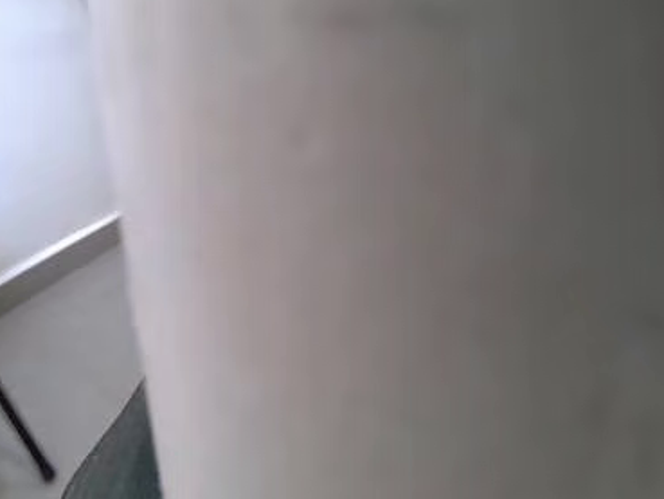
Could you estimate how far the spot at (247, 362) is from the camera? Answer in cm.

6.1 centimetres

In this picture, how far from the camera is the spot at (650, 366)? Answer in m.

0.056 metres

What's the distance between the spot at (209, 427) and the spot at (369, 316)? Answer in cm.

1.9 centimetres

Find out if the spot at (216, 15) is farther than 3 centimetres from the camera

yes

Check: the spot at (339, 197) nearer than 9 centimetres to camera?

yes

